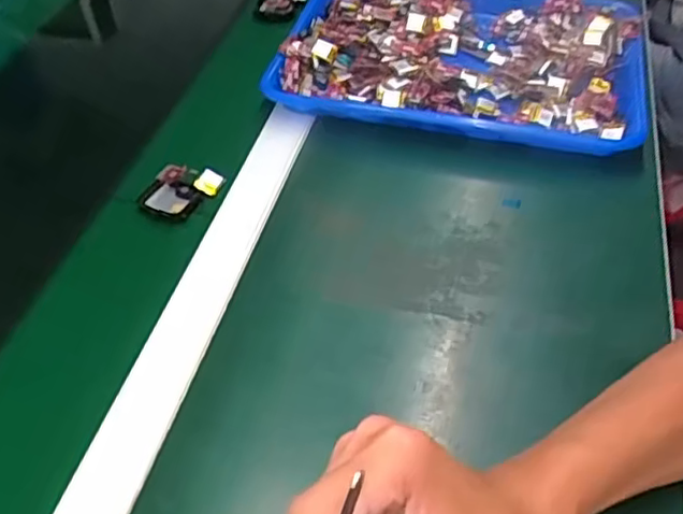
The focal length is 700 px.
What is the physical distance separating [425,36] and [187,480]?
480 millimetres

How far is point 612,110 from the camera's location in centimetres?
59.2

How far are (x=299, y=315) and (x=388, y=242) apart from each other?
3.92 inches

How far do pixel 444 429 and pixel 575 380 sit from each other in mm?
94

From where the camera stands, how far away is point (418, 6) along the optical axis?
0.71 meters

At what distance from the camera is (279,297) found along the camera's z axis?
0.46 m

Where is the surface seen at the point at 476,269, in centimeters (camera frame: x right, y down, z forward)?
(9.8, 0.9, 50.4)

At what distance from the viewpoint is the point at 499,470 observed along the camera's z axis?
324 mm

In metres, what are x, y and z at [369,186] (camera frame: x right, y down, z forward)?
(0.023, -0.057, 0.565)

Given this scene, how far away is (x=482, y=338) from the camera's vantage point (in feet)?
1.52

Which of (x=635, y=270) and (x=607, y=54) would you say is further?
(x=607, y=54)

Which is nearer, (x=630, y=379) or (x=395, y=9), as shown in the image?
(x=630, y=379)

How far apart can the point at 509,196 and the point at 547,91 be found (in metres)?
0.13

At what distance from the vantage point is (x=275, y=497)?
39.2cm

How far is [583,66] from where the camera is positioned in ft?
2.08

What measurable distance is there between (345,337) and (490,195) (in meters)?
0.19

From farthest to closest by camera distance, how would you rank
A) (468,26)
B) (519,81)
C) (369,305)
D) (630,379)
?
(468,26) → (519,81) → (369,305) → (630,379)

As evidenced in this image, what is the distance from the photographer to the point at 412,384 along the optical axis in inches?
17.19

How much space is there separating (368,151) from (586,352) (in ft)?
0.83

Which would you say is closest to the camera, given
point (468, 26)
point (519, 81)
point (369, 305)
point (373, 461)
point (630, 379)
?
point (373, 461)

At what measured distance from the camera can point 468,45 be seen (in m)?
0.69

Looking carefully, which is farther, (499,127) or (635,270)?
(499,127)

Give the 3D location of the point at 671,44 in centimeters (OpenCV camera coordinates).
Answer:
(45.0, -28.9, 94.0)
